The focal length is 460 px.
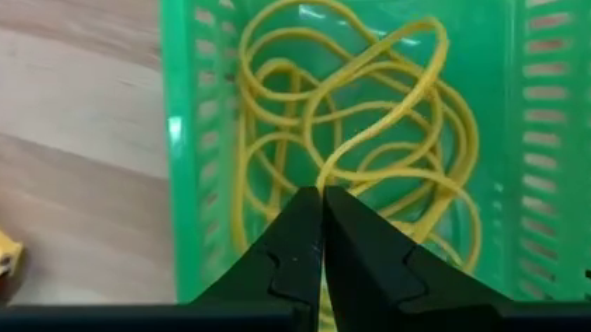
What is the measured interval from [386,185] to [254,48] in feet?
0.198

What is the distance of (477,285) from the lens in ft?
0.211

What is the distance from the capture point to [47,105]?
142mm

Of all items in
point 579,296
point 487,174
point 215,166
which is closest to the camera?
point 215,166

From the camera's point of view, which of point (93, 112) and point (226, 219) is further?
point (93, 112)

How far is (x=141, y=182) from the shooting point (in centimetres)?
14.9

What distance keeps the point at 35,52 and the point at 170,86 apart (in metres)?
0.078

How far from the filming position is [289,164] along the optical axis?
145 millimetres

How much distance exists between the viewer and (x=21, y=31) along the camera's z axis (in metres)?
0.138

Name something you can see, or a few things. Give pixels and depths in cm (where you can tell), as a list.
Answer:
- green bin [177,166]: 9.1 cm
- yellow bands [330,158]

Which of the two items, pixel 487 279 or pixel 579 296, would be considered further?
pixel 487 279

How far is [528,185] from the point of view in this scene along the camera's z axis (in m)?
0.148

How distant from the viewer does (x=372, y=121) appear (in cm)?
14.5

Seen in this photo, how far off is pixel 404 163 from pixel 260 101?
0.049m

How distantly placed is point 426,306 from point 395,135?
9.3 centimetres

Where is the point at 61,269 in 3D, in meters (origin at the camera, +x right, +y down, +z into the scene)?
(-0.078, 0.034, 0.152)

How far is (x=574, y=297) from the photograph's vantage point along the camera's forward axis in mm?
133

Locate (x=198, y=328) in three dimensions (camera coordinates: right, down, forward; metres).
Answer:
(-0.007, 0.012, 0.035)
